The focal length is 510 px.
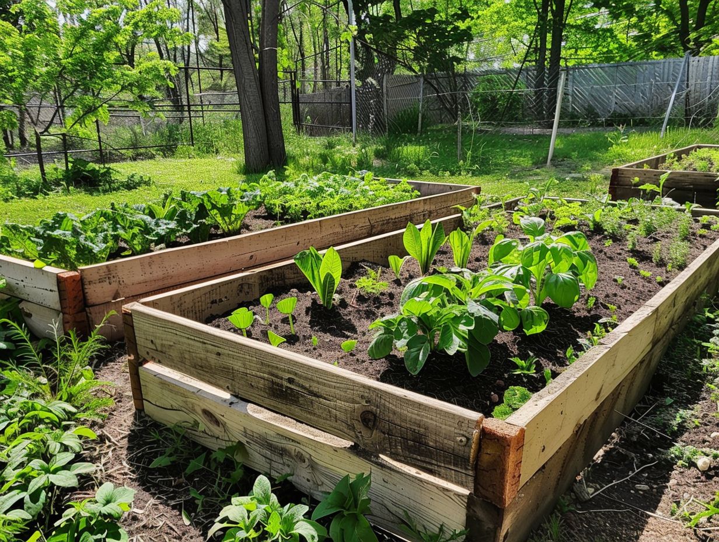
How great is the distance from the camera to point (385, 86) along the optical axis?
48.4 ft

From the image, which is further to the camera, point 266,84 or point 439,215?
point 266,84

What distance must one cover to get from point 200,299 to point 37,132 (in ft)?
25.9

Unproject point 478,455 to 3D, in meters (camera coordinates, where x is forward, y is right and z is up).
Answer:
(1.46, 0.34, -0.53)

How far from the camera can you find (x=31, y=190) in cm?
775

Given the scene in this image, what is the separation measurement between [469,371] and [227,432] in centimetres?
102

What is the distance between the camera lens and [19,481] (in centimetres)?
184

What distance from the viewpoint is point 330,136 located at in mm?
13914

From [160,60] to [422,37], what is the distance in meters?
8.07

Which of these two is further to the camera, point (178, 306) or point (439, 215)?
point (439, 215)

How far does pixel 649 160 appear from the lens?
6.25 meters

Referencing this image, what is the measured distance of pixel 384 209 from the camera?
4.36 meters

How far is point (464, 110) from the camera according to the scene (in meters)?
16.2

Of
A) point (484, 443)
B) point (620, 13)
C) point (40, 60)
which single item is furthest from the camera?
point (620, 13)

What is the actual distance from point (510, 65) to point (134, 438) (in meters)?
33.2

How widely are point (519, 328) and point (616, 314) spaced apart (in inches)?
23.2

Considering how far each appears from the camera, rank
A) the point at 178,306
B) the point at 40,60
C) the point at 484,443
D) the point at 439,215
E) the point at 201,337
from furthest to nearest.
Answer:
the point at 40,60
the point at 439,215
the point at 178,306
the point at 201,337
the point at 484,443

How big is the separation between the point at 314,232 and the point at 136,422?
193cm

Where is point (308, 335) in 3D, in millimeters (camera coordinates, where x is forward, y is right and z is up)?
(2488, -250, -316)

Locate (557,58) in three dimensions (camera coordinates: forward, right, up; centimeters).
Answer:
(1658, 646, 694)

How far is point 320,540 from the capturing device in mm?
1678

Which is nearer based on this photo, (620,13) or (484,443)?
(484,443)

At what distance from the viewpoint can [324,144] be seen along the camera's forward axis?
469 inches
